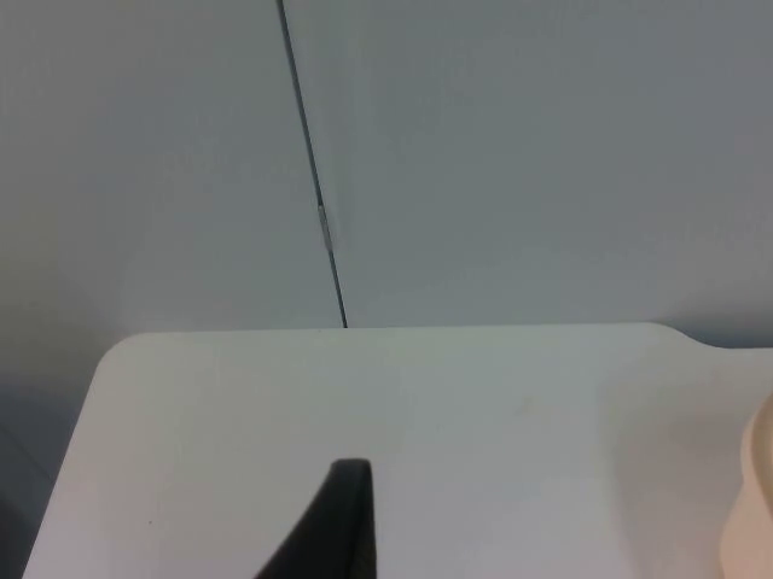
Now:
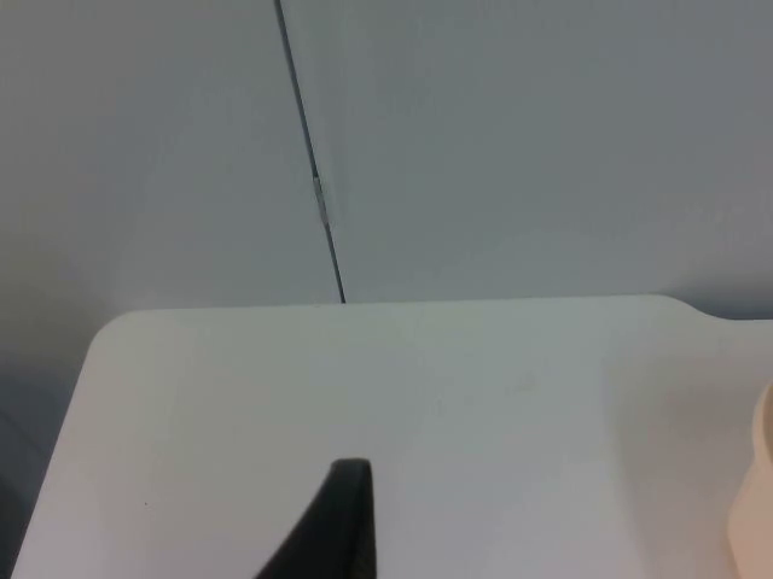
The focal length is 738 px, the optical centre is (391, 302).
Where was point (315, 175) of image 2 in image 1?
[320, 203]
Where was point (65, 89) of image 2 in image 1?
[80, 120]
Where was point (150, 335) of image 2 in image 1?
[156, 358]
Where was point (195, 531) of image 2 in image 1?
[197, 551]
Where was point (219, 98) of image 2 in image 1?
[227, 129]
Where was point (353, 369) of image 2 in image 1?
[354, 392]
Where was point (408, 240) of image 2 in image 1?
[409, 266]
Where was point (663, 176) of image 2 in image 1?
[656, 206]
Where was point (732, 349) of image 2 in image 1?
[726, 374]
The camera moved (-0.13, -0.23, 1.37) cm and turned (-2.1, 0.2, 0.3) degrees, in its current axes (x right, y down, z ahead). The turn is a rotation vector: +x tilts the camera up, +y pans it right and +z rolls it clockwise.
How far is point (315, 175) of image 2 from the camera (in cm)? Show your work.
Match in image 1: (320, 203)
Lens distortion: small
With the camera's turn undone = (320, 203) rotated by (2.1, -0.2, -0.3) degrees = (316, 176)
Shift in x = 316 − 315 = 1 px, too small to triangulate
Depth ≈ 52.2 cm
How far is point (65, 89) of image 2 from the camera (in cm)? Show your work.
Match in image 1: (80, 120)
Lens distortion: small
With the camera's turn undone = (80, 120) rotated by (2.1, -0.2, -0.3) degrees = (73, 92)
Shift in x = 73 − 65 = 8 px, too small to triangulate
Depth ≈ 47.1 cm
